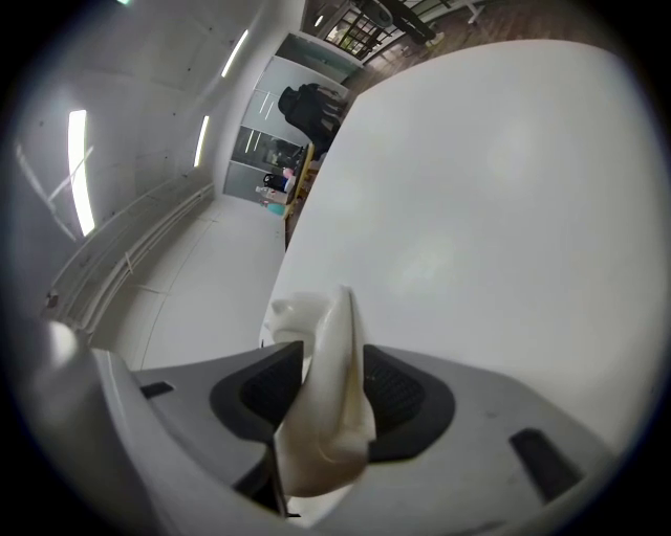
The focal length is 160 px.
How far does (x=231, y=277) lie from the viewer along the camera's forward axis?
8.796 feet

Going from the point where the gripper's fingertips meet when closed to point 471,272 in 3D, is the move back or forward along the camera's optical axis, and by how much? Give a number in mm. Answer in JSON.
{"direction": "back", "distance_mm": 41}

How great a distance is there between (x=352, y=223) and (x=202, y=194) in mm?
5229

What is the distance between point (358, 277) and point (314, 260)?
0.119 m

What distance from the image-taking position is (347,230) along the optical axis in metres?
0.180

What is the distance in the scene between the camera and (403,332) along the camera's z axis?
93mm

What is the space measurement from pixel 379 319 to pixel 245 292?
3034 millimetres

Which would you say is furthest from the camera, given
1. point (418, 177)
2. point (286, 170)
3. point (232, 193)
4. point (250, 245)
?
point (232, 193)

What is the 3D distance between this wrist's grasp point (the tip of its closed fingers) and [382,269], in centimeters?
7.0

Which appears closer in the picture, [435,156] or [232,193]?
[435,156]

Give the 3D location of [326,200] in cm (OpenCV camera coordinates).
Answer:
(-1.2, -11.1, 25.5)

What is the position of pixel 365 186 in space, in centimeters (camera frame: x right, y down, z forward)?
(3.5, -8.9, 16.4)

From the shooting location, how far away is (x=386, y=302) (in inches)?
4.40

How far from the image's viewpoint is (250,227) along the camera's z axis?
13.207ft

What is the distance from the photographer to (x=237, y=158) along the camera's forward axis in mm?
3714

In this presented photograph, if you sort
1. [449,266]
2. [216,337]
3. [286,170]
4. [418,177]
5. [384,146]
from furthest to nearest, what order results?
[216,337] → [286,170] → [384,146] → [418,177] → [449,266]

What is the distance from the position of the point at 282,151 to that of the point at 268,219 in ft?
7.073

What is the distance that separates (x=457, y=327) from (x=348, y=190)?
7.48 inches

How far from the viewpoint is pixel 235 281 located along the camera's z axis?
2.689 meters

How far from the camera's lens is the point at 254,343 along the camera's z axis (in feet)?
6.820

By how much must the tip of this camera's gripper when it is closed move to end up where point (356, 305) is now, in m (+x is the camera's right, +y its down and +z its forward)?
(0.028, -0.017, 0.035)

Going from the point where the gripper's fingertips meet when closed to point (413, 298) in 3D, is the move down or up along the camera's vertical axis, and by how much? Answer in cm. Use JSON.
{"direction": "up", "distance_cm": 3.2}

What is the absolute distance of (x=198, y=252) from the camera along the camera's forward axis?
103.49 inches

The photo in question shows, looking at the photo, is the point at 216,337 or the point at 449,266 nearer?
the point at 449,266

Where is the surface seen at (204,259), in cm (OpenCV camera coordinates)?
(-256.0, -13.7, 262.9)

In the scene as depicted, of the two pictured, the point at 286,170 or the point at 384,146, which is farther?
the point at 286,170

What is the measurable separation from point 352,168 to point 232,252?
3.675m
